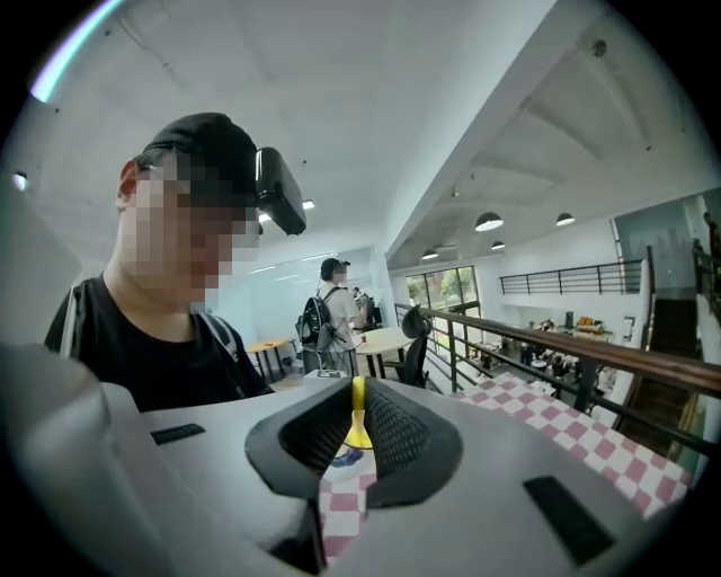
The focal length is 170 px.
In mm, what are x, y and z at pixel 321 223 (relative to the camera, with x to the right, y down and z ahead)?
(-861, -1529, 3547)

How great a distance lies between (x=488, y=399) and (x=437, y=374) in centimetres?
155.0

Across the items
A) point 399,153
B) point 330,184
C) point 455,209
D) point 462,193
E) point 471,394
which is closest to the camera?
point 471,394

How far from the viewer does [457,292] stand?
6.486 m

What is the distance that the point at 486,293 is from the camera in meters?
6.175

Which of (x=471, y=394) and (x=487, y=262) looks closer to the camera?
(x=471, y=394)

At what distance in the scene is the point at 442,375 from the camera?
6.244ft

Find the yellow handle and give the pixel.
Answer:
[357,405]

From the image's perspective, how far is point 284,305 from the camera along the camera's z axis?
11.645ft

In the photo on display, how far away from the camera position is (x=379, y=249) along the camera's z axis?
11.686ft

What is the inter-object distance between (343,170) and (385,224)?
4.292ft

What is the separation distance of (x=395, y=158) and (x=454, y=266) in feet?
18.899

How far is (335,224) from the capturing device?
3554mm

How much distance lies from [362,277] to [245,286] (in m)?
2.852

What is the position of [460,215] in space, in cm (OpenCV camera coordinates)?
(295.1, -228.9, 437.1)

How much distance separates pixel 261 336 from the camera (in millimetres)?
3545

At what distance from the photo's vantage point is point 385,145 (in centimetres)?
197.9

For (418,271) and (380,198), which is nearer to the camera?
(380,198)
